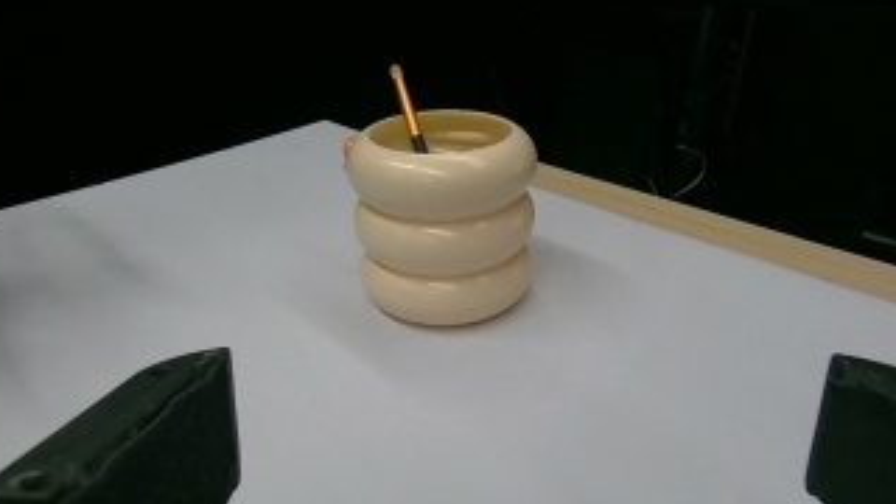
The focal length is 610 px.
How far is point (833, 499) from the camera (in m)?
0.081
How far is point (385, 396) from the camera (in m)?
0.297
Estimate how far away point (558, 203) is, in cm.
48.5
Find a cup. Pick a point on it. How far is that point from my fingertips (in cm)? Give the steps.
Where the fingertips would meet: pixel (508, 371), depth ≈ 11.2 cm
Cup: pixel (443, 205), depth ≈ 29.7 cm
Forward = object depth - fingertip depth = 29.7 - 11.2 = 18.5 cm
Right of the fingertips ≈ -1.7 cm
Down from the fingertips ≈ -6.7 cm
Straight-line distance = sqrt(forward^2 + right^2 + down^2) = sqrt(18.5^2 + (-1.7)^2 + (-6.7)^2) = 19.7 cm
